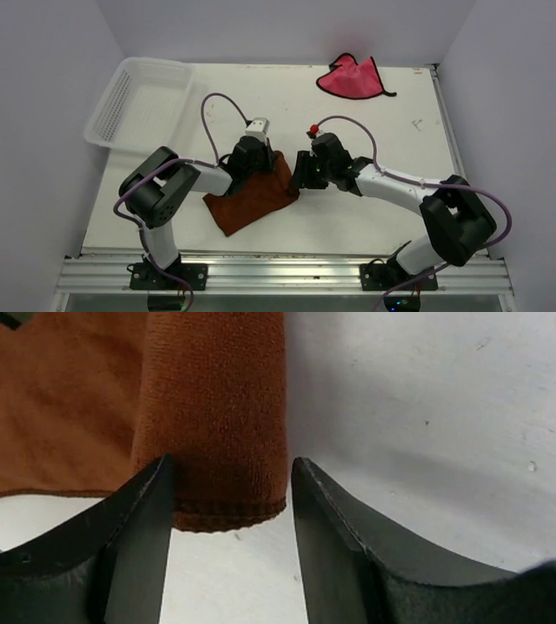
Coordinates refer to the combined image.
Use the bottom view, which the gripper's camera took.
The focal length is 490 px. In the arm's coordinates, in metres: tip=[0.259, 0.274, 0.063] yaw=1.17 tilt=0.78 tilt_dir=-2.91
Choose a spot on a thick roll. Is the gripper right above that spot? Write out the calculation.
Thick roll: at (209, 353)
Spot straight below the gripper: (232, 468)
Error right in the image ≈ -0.008 m
Error up in the image ≈ 0.035 m
Image right, in the arm's axes = (cos(yaw), sin(yaw)) = (cos(1.17), sin(1.17)) = (0.390, 0.921)
Image up, in the arm's axes = (-sin(yaw), cos(yaw)) = (-0.921, 0.390)
Move = error right × image right + error up × image up = -0.008 × (0.390, 0.921) + 0.035 × (-0.921, 0.390) = (-0.035, 0.006) m
New position = tip + move = (0.259, 0.274) + (-0.035, 0.006) = (0.224, 0.280) m
Length of the move = √((-0.035)² + 0.006²) = 0.036 m
Lined up (within 0.02 m)? 0.036 ≥ 0.02, so no
